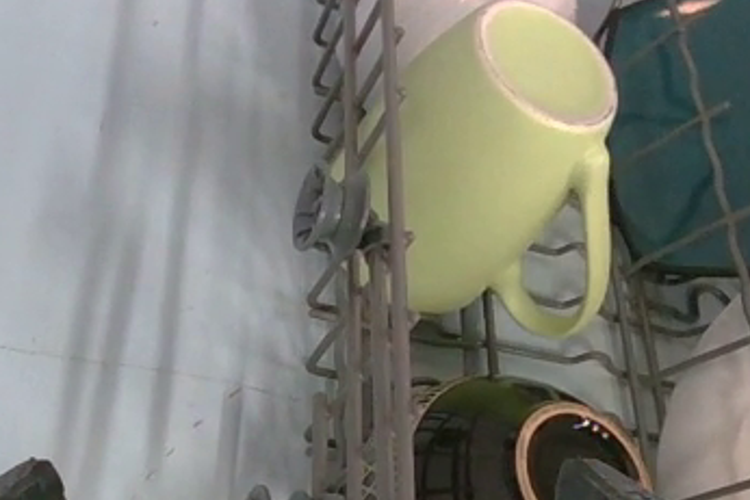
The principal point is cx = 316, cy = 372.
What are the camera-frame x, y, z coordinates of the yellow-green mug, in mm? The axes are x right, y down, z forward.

(63, -92, 302)

